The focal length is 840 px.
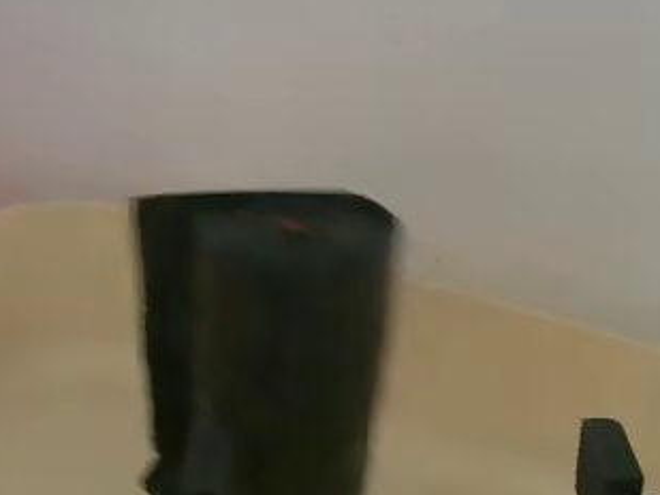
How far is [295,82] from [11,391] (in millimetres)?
163

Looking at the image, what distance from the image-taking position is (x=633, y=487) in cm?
15.4

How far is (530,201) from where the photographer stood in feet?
1.036

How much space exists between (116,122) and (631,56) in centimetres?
21.8

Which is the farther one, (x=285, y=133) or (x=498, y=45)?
(x=285, y=133)

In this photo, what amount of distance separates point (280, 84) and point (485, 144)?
84 millimetres

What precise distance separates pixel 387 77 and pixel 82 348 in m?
0.165

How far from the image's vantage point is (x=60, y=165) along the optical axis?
39.8cm

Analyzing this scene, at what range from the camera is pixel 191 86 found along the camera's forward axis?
34.7 cm

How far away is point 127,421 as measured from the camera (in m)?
0.330

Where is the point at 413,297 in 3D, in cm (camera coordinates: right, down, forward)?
(3.1, 1.8, 30.8)

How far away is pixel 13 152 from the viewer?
1.321ft

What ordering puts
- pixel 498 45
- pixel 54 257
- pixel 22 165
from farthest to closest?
pixel 22 165 → pixel 54 257 → pixel 498 45

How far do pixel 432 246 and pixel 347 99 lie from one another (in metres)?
0.070

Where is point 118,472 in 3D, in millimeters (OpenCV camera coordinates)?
(-77, 83, 311)

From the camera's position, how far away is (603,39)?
0.270m

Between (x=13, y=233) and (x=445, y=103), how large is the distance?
0.549ft

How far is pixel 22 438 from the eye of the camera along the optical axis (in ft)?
1.039

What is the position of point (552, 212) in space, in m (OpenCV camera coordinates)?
(0.084, -0.013, 0.315)

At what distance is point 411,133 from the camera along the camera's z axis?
12.58 inches

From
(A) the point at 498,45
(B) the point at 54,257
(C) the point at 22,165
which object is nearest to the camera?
(A) the point at 498,45

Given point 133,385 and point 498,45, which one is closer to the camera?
point 498,45

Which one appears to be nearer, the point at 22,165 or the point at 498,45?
the point at 498,45
